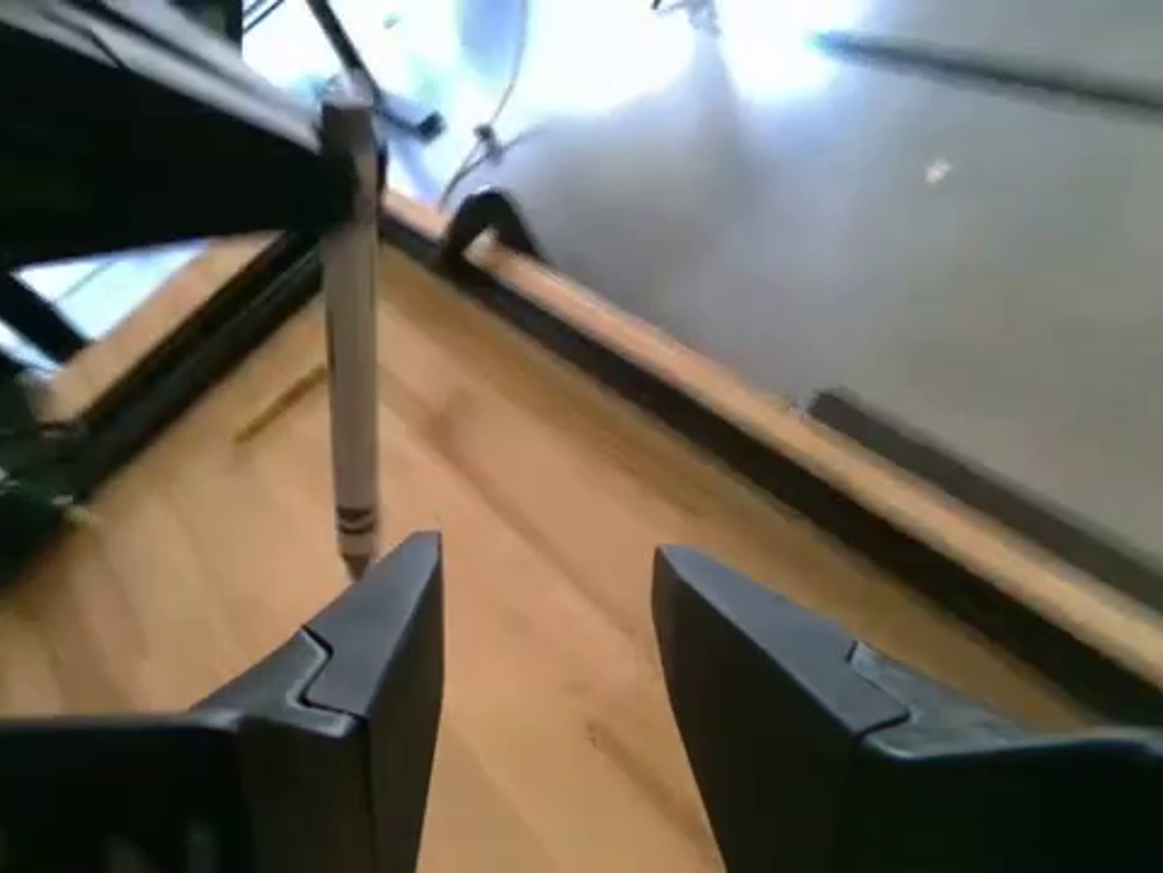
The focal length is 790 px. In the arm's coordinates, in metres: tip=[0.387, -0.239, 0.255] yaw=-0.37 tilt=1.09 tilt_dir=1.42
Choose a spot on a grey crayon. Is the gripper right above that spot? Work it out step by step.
Grey crayon: pixel (350, 340)
Where the gripper would land: below the picture
Error right in the picture ≈ -0.029 m
Error up in the picture ≈ 0.039 m
Picture right, in the arm's axes = (cos(yaw), sin(yaw)) = (cos(-0.37), sin(-0.37)) = (0.932, -0.362)
Picture up, in the arm's axes = (-sin(yaw), cos(yaw)) = (0.362, 0.932)
Move = error right × picture right + error up × picture up = -0.029 × (0.932, -0.362) + 0.039 × (0.362, 0.932) = (-0.013, 0.047) m
New position = tip + move = (0.387, -0.239) + (-0.013, 0.047) = (0.374, -0.192) m
Length of the move = √((-0.013)² + 0.047²) = 0.049 m
Lined up (within 0.02 m)? 0.049 ≥ 0.02, so no
